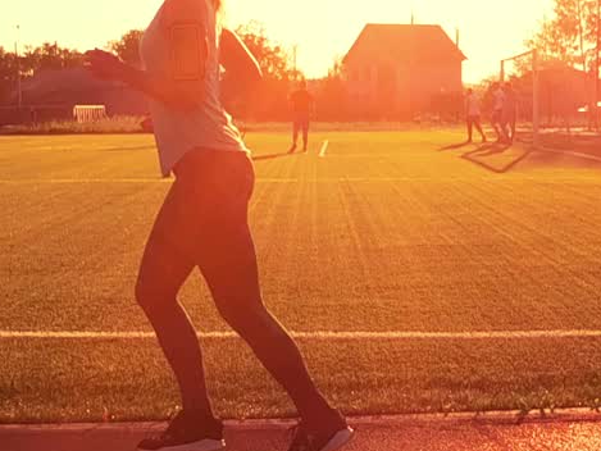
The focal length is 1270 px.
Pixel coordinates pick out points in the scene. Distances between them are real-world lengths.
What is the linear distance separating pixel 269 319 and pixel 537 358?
91.5 inches

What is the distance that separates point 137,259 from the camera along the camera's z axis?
35.7ft

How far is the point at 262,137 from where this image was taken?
176 ft

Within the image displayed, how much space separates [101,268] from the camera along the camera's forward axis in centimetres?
1041

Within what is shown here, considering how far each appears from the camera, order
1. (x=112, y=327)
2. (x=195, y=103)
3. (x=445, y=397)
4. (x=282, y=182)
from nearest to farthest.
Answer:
(x=195, y=103) < (x=445, y=397) < (x=112, y=327) < (x=282, y=182)

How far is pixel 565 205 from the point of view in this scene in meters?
16.8

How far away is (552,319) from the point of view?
787cm

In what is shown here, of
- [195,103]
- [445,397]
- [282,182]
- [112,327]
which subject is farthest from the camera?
[282,182]

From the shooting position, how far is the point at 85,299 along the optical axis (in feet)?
28.6

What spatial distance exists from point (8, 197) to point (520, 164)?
13.2 m

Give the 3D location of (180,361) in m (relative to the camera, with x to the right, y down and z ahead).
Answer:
(-0.47, 0.53, 4.95)

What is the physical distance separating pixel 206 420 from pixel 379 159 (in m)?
26.3

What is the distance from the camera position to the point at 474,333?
292 inches

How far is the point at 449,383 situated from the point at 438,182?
51.9 feet

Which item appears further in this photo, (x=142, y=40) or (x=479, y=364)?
(x=479, y=364)

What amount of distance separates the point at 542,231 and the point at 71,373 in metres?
8.06

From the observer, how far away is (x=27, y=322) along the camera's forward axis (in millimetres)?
7707

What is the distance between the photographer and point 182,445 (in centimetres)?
485

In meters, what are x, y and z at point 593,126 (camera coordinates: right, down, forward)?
(13.14, -4.50, 58.22)

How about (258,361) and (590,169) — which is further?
(590,169)

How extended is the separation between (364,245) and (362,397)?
254 inches

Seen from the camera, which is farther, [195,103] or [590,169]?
[590,169]

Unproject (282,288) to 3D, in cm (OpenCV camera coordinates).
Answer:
(-13, 46, 929)
